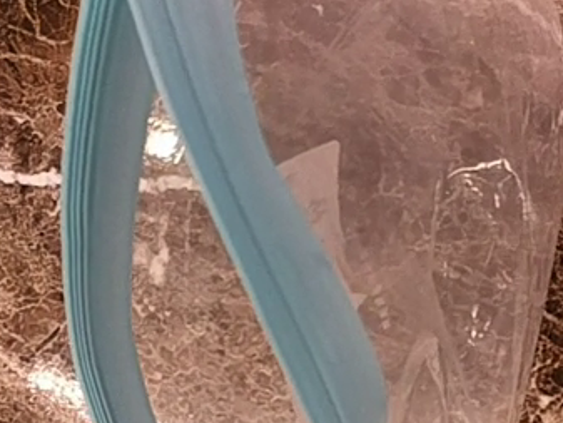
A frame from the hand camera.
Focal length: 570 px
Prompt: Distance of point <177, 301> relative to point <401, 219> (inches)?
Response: About 3.7 in.

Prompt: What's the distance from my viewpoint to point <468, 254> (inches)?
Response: The camera is 8.1 in from point <468, 254>.

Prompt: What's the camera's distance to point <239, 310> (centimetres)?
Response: I'd say 21.9 cm.

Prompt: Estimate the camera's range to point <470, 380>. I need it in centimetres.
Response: Somewhere near 20.0 cm.

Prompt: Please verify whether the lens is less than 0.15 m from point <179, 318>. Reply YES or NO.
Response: NO

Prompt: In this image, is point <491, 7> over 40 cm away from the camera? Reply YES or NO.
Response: NO

